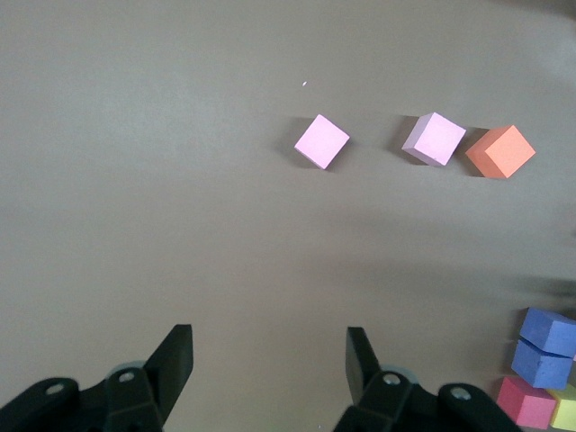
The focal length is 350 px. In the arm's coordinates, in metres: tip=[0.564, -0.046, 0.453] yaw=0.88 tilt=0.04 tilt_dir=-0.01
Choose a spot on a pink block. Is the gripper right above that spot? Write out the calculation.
Pink block: at (322, 139)
Spot straight below the gripper: (278, 224)
Error right in the image ≈ 0.073 m
Error up in the image ≈ 0.138 m
Image right, in the arm's axes = (cos(yaw), sin(yaw)) = (cos(0.88), sin(0.88)) = (0.637, 0.771)
Image up, in the arm's axes = (-sin(yaw), cos(yaw)) = (-0.771, 0.637)
Move = error right × image right + error up × image up = 0.073 × (0.637, 0.771) + 0.138 × (-0.771, 0.637) = (-0.060, 0.144) m
Target = tip + move = (0.564, -0.046) + (-0.060, 0.144) = (0.504, 0.098) m
Distance to move = √((-0.060)² + 0.144²) = 0.156 m
Lined up (within 0.02 m)? 0.156 ≥ 0.02, so no
